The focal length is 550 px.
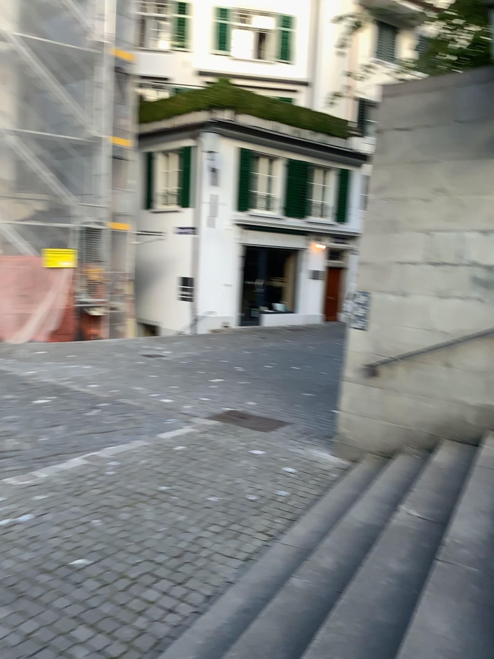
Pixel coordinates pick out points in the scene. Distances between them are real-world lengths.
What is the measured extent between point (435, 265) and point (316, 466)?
6.65 ft

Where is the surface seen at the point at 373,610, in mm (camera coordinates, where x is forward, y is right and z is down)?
(2238, 517, 1171)

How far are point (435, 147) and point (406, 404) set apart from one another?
2233 millimetres

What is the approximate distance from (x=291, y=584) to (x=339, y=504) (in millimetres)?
1198

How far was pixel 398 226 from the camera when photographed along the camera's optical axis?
494cm

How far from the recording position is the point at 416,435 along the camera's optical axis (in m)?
4.70

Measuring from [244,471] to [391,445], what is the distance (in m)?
1.31

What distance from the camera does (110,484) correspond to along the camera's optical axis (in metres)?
4.36

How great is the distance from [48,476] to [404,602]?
3.14 m

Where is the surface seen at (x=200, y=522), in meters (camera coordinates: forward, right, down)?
(3.73, -0.31, 1.36)

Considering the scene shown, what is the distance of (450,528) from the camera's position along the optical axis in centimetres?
278

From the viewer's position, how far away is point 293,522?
3664mm

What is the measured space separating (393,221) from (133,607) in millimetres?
3750

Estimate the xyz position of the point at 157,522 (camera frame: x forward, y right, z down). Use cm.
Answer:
(371, -60, 135)

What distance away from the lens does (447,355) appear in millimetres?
4641

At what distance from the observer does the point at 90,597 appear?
2828mm

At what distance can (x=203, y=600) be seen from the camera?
2.81 meters

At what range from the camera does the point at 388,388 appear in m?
4.98
